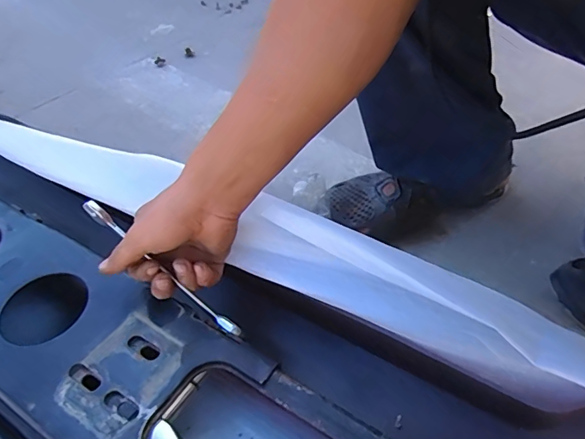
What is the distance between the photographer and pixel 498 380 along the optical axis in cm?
36.4

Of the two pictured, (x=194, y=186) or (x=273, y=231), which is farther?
(x=273, y=231)

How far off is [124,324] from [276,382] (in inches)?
5.81

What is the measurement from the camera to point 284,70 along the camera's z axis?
340mm

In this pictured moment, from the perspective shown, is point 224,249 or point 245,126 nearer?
point 245,126

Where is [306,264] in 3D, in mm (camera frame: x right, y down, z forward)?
(13, 42, 430)

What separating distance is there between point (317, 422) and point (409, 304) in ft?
0.42

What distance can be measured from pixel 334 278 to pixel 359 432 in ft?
0.44

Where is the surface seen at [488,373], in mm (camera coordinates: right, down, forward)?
(156, 122, 367)

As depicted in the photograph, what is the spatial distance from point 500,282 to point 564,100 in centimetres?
45.0

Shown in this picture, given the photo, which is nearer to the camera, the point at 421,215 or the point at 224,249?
the point at 224,249

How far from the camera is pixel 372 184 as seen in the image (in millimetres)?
594

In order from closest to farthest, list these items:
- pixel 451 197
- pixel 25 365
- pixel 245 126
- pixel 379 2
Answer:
pixel 379 2
pixel 245 126
pixel 25 365
pixel 451 197

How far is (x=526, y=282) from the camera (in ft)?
1.70

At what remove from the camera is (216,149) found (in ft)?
1.20

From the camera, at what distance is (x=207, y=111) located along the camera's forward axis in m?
0.80

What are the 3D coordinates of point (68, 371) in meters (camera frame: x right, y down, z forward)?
(-0.187, 0.126, 0.391)

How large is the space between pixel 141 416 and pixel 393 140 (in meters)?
0.37

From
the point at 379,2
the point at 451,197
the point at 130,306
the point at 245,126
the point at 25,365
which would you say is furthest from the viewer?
the point at 451,197

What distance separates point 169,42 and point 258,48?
74.3 cm

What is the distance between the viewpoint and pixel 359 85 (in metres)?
0.36

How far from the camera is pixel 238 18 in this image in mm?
1078

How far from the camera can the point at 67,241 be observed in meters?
0.50
